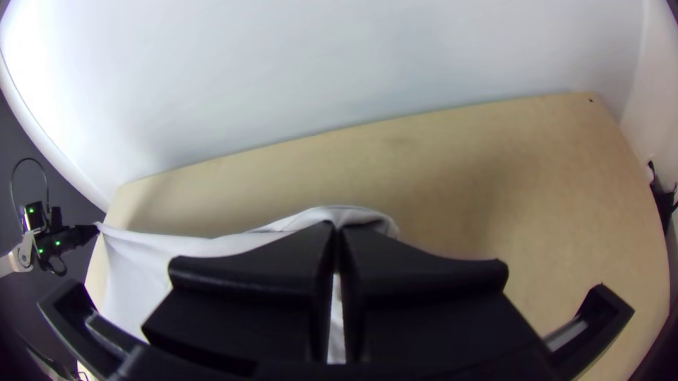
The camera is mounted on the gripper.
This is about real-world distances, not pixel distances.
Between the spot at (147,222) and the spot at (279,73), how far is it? 381 mm
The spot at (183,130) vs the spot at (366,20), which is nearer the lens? The spot at (366,20)
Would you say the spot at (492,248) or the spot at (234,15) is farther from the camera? The spot at (234,15)
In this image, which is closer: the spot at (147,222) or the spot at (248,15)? The spot at (248,15)
